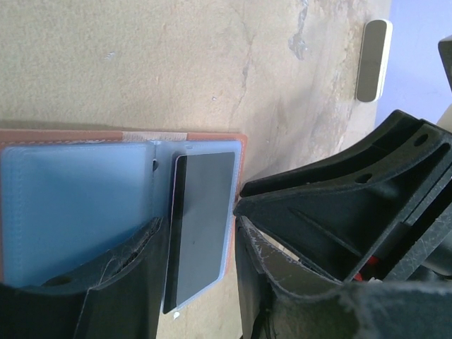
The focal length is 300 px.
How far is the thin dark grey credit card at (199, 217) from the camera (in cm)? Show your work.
Real size: about 8.6 cm
Endpoints: (192, 296), (206, 154)
Size in pixels = sqrt((206 - 192)^2 + (296 - 154)^2) = 143 px
Distance = focal length * real size / size in pixels = 300 * 8.6 / 143 = 18.0 cm
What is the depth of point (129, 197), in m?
0.132
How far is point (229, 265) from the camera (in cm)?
23.8
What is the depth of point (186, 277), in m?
0.173
